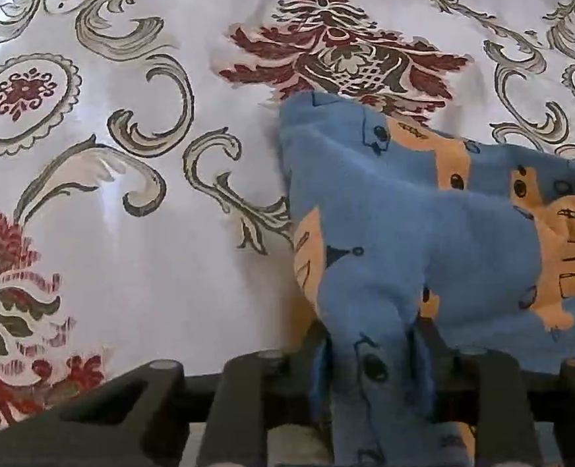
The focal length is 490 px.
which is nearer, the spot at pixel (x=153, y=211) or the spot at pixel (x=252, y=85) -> The spot at pixel (x=153, y=211)
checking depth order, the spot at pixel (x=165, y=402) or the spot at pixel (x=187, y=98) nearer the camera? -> The spot at pixel (x=165, y=402)
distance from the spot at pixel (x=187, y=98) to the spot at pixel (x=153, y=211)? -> Approx. 8.4 centimetres
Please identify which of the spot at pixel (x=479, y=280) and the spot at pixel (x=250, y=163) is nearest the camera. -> The spot at pixel (x=479, y=280)
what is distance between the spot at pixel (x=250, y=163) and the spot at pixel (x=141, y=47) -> Approx. 11.5 centimetres
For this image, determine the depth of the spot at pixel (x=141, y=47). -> Approx. 27.8 centimetres
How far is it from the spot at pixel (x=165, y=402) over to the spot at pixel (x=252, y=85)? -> Approx. 22.7 centimetres
